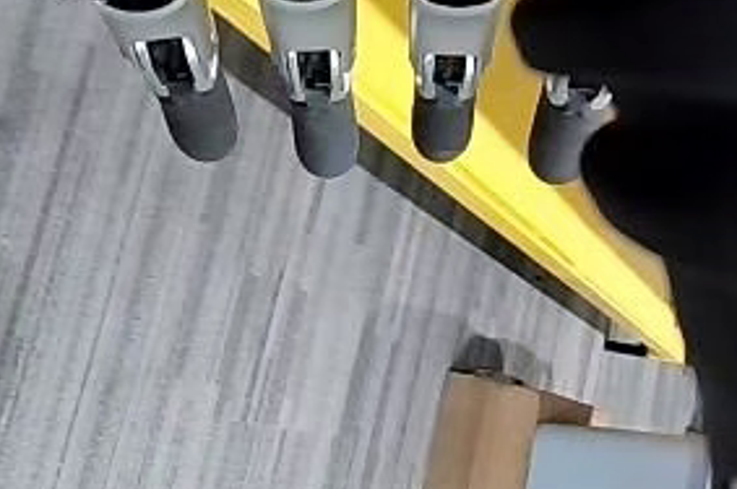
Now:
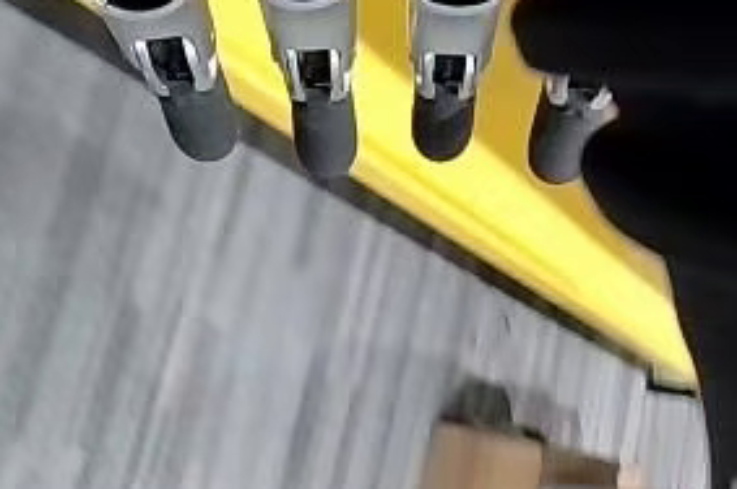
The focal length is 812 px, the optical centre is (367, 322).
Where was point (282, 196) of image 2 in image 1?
[350, 186]
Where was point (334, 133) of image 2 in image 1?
on the gripper
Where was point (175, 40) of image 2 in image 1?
on the gripper
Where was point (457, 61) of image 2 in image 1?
on the gripper
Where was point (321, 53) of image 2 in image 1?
on the gripper
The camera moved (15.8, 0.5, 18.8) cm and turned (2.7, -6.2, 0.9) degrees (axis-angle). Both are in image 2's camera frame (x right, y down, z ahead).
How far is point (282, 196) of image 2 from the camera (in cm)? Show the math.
Match in image 1: (350, 186)
Lens distortion: small
Corrected for the turn = (350, 186) rotated by (-2.7, 6.2, -0.9) degrees = (436, 224)
Disparity in x = 436 - 282 = 154 px
Pixels from centre = 436 - 367 = 69 px
Depth = (focal length * move right - pixels from centre * move ahead) / disparity = (812 * 15.8 - 69 * 18.8) / 154 = (12829.6 - 1297.2) / 154 = 11532.4 / 154 = 74.9 cm
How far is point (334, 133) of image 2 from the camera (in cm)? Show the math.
Match in image 1: it moves with the camera, so can't triangulate
Depth by eye ≈ 19.0 cm
